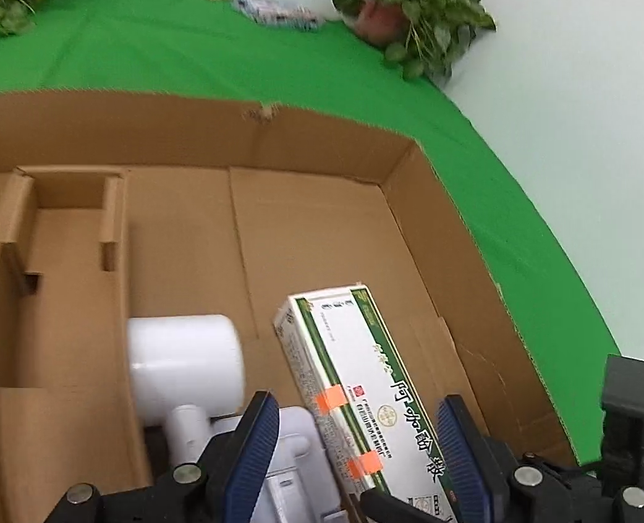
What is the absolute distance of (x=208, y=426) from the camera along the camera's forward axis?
0.180 meters

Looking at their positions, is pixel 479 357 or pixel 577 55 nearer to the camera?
pixel 479 357

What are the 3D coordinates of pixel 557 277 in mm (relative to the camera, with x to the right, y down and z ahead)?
(396, 20, 551)

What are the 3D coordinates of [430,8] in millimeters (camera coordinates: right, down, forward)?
(250, -644, 771)

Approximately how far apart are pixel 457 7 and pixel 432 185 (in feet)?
2.367

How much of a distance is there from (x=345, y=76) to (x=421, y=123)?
0.172m

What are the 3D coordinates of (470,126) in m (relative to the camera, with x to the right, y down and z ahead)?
(0.347, -0.334, 0.826)

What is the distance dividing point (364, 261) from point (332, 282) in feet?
0.162

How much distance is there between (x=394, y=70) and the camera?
0.850m

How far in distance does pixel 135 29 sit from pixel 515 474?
2.378ft

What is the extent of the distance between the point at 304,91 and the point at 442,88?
56.6 centimetres

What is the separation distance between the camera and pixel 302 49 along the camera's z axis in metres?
0.686

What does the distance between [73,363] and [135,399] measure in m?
0.069

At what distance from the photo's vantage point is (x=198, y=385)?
18.4 cm

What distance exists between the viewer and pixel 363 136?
1.262ft

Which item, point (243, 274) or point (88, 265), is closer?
point (88, 265)

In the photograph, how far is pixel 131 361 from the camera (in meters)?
0.171

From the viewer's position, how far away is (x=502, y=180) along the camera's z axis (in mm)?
694

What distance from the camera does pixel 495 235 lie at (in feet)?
1.726

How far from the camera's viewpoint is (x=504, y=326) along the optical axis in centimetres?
29.3

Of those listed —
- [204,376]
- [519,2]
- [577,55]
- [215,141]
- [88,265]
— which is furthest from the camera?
[519,2]

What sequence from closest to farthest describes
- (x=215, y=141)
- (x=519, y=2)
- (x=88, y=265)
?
(x=88, y=265) < (x=215, y=141) < (x=519, y=2)

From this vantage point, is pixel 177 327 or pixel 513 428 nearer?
pixel 177 327
